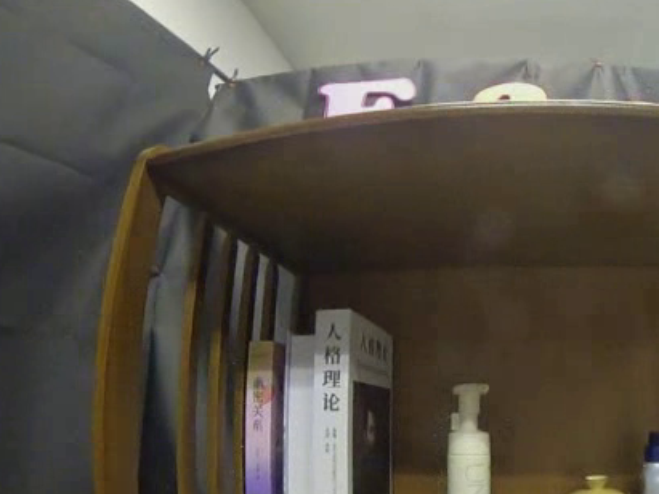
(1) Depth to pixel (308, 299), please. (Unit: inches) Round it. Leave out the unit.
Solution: 27
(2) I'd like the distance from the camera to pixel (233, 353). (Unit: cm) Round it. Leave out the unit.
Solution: 50
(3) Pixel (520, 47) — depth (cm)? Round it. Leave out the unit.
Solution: 233
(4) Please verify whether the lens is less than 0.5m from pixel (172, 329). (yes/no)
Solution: no
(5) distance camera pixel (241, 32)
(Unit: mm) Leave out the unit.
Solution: 2176
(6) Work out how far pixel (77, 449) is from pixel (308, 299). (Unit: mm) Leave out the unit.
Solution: 610
